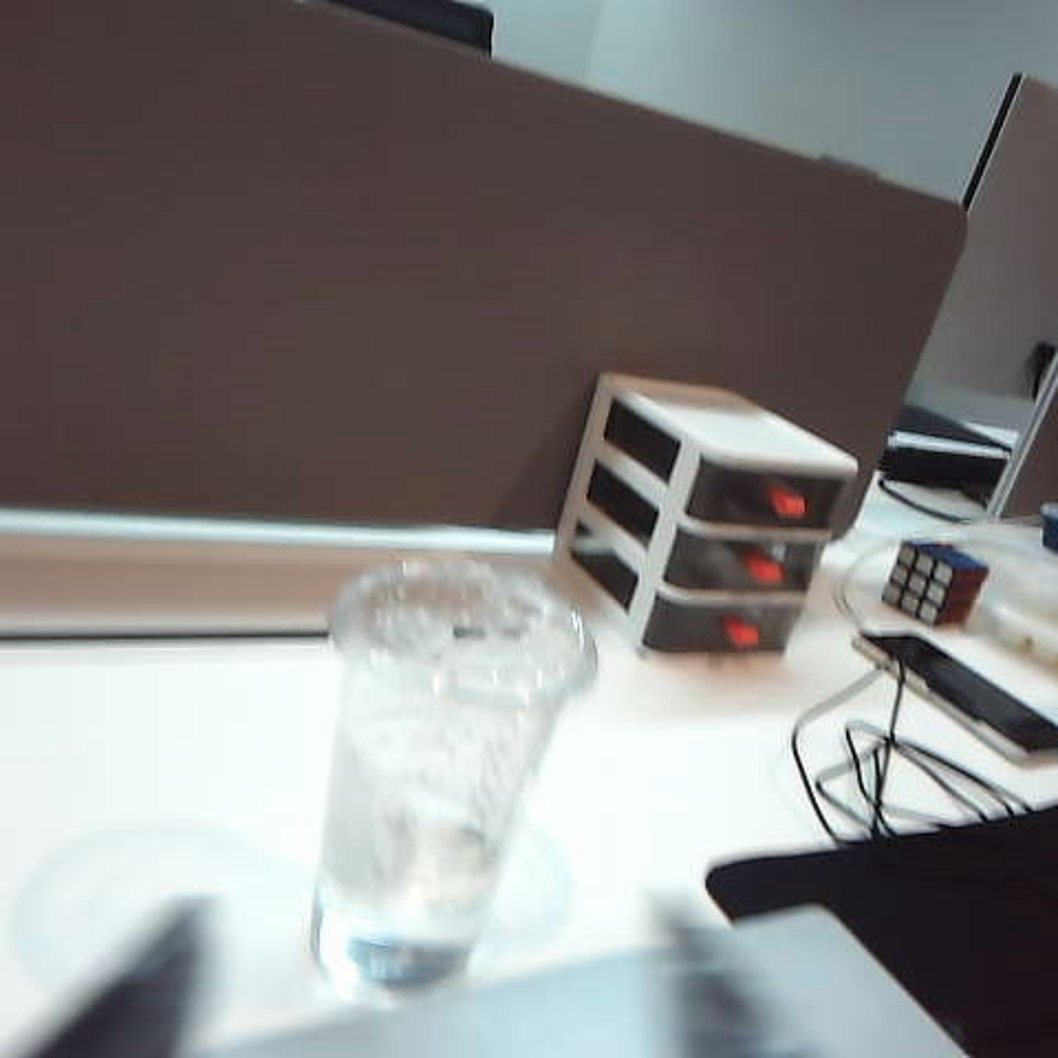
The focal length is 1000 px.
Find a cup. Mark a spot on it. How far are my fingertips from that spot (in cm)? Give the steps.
Where the fingertips would meet: pixel (432, 932), depth ≈ 9.5 cm
Cup: pixel (448, 772), depth ≈ 33.3 cm
Forward = object depth - fingertip depth = 33.3 - 9.5 = 23.8 cm
Right of the fingertips ≈ -1.8 cm
Down from the fingertips ≈ 4.2 cm
Distance = √(forward² + right² + down²) = √(23.8² + (-1.8)² + 4.2²) = 24.2 cm
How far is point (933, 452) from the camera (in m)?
1.406
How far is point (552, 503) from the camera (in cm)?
77.7
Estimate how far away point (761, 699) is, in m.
0.689
